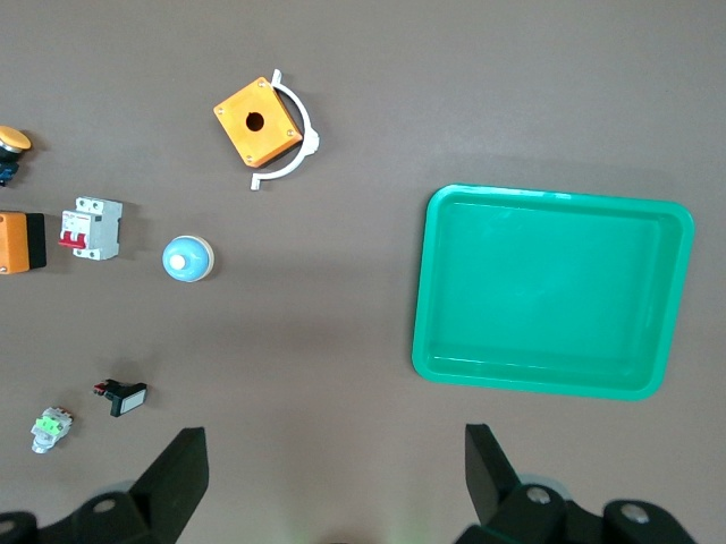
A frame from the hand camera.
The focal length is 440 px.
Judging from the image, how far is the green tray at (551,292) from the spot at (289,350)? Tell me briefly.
About 36.8 centimetres, straight-line.

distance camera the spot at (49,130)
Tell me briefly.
Somewhere near 58.5 centimetres.

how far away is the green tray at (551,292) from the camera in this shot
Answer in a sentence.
It's about 58.5 centimetres away.

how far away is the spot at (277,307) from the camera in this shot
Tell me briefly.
Around 61.1 centimetres.

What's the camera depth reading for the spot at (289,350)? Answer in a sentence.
It's roughly 62.1 centimetres from the lens.

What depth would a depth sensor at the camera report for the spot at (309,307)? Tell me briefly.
Approximately 60.9 centimetres.

